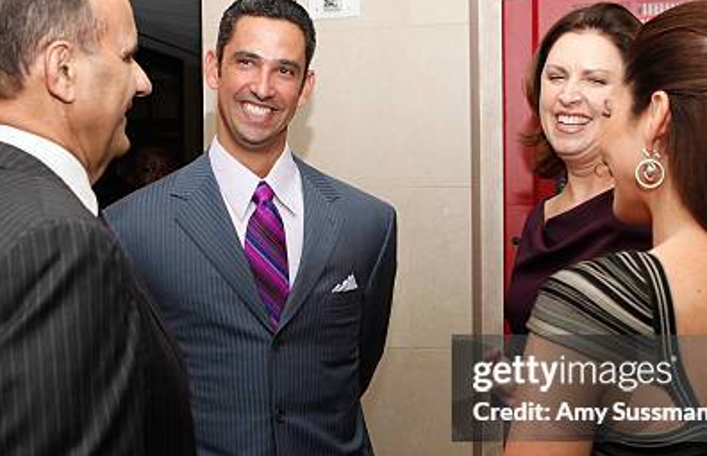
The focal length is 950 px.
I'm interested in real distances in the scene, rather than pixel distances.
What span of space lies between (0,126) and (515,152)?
58.8 inches

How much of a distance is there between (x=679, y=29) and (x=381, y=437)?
1623mm

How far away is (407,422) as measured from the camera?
2.43 meters

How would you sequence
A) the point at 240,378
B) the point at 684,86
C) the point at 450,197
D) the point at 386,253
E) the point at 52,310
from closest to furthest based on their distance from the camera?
the point at 52,310 → the point at 684,86 → the point at 240,378 → the point at 386,253 → the point at 450,197

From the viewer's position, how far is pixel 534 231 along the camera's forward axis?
6.80ft

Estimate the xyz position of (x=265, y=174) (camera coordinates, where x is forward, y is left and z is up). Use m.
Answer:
(1.83, 0.17, 0.10)

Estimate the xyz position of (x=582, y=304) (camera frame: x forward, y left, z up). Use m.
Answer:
(0.95, -0.23, -0.08)

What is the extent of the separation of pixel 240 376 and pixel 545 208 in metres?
0.85

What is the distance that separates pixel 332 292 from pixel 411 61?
0.87 m

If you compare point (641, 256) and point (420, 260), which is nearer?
point (641, 256)

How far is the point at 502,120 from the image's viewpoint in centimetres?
231

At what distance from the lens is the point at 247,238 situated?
1738 mm

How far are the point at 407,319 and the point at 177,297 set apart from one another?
35.9 inches

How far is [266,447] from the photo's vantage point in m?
1.61

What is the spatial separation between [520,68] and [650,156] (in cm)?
126

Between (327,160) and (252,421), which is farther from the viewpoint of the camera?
(327,160)

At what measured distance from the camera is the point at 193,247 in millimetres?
1652

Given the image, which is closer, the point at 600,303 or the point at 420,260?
the point at 600,303

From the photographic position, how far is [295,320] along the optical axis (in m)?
1.66

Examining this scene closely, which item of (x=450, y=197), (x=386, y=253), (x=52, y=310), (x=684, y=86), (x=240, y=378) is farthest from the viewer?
(x=450, y=197)

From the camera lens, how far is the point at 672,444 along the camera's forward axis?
3.24ft

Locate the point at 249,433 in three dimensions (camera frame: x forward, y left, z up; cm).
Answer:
(161, 18, -35)

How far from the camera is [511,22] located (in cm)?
228
